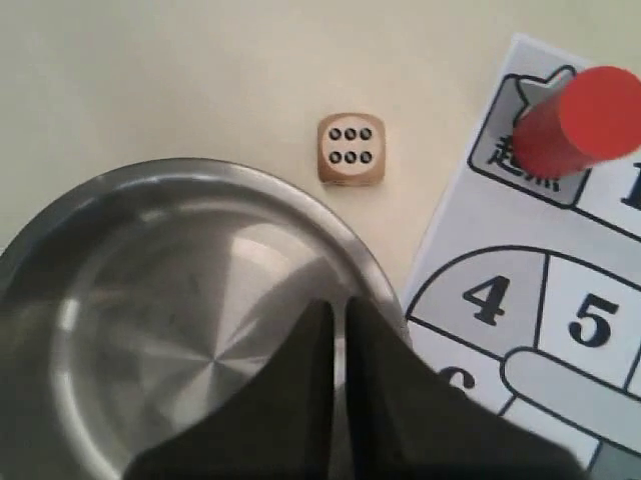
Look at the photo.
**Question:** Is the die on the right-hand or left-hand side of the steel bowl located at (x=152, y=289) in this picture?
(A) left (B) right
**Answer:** B

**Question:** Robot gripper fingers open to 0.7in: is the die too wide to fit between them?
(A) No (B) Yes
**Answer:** B

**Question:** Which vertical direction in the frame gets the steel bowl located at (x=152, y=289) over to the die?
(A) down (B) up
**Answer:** B

